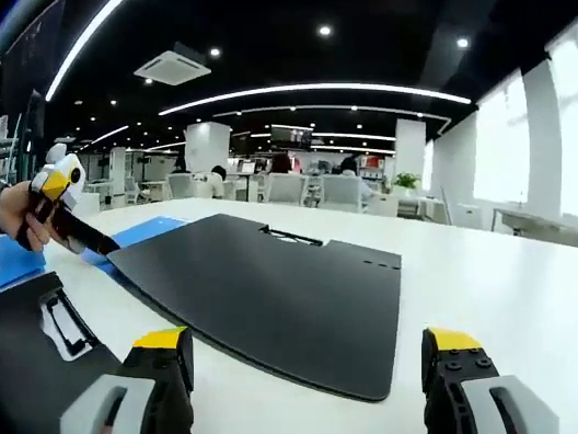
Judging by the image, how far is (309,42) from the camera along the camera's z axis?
2592 millimetres

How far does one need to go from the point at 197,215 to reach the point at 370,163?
5.816 m

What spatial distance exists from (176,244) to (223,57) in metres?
3.801

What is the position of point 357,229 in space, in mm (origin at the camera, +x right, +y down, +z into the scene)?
(166, 30, 544)

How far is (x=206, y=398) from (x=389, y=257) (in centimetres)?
28.3

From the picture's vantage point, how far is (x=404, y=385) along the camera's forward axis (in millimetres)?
106

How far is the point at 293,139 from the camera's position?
319.1 centimetres

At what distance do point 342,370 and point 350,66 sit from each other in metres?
4.101

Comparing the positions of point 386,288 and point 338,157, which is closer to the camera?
point 386,288

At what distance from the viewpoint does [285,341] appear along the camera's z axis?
0.469 feet

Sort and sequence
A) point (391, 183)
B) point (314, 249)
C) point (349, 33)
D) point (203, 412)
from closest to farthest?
point (203, 412), point (314, 249), point (349, 33), point (391, 183)

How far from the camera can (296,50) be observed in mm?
2846

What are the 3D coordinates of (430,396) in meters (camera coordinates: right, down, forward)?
(0.053, 0.068, 0.056)

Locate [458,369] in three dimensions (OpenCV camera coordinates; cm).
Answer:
(6.2, 5.7, 5.5)

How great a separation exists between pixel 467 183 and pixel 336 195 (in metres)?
3.042

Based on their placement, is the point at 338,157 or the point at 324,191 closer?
the point at 324,191

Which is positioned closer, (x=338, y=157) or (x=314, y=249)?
(x=314, y=249)

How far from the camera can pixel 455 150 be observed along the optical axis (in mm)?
4114

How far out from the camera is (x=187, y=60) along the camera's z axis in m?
2.526

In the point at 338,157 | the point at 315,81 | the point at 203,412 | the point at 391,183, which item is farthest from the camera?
the point at 338,157

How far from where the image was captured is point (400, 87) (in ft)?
10.699

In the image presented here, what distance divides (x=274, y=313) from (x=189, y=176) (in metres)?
2.649

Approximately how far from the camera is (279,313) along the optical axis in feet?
0.566
